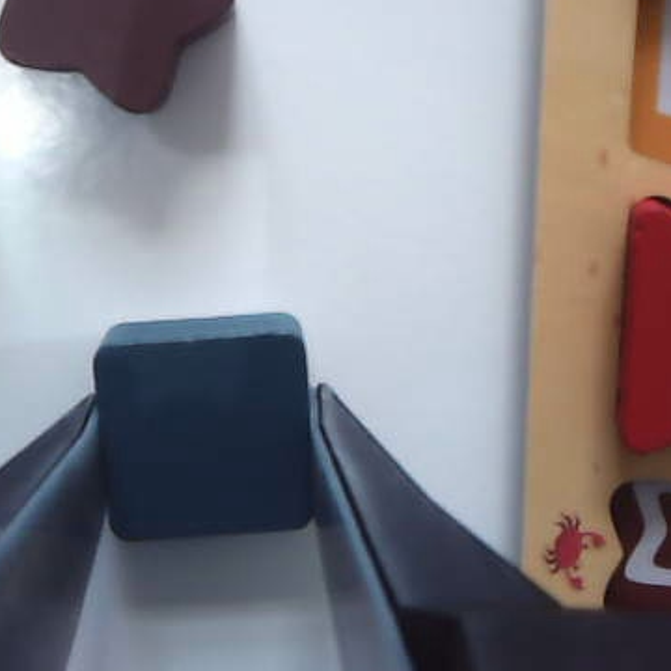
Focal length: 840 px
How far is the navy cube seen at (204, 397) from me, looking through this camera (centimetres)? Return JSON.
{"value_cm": 11.7}

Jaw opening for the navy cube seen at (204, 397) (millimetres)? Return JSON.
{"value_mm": 29}

